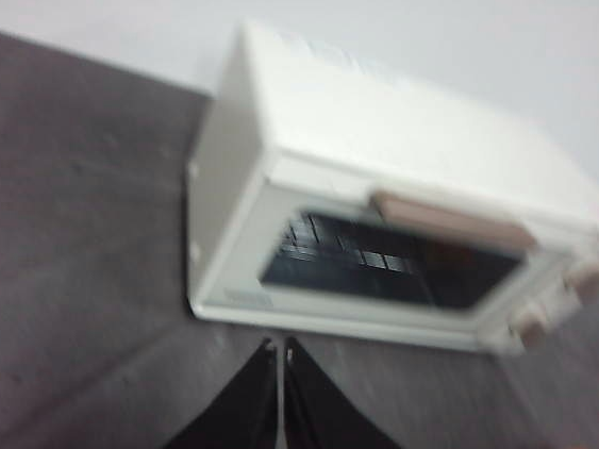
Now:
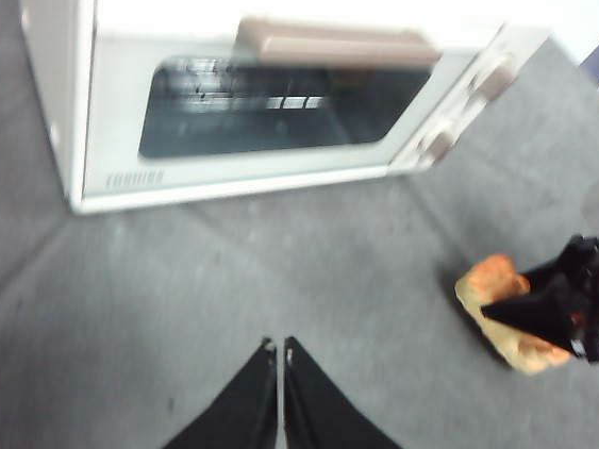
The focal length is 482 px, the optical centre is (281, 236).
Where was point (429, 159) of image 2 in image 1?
[517, 340]
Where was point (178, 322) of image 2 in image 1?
hidden
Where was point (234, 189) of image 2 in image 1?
[327, 327]
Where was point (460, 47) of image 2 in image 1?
[552, 237]
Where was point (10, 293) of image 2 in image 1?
[121, 373]
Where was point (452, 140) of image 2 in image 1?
[543, 324]
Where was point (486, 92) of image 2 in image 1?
[578, 282]
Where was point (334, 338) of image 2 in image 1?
out of view
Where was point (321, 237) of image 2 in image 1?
[402, 394]
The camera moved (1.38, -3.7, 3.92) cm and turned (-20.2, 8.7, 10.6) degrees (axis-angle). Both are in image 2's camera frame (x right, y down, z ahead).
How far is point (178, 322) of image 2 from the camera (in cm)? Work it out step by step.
In image 1: hidden, so can't triangulate
Depth by eye: about 35.2 cm
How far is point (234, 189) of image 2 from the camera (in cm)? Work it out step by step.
In image 1: (327, 327)
Lens distortion: small
With the camera's turn undone = (327, 327) rotated by (20.2, -8.7, -10.6) degrees = (253, 153)
Parallax in y = 153 - 189 = -36 px
Pixels from centre = 153 - 236 = -83 px
Depth = (focal length * move down - pixels from centre * move ahead) / parallax = (482 * (-3.7) - (-83) * 3.92) / (-36) = (-1783.4 - (-325.36)) / (-36) = -1458.04 / (-36) = 40.5 cm
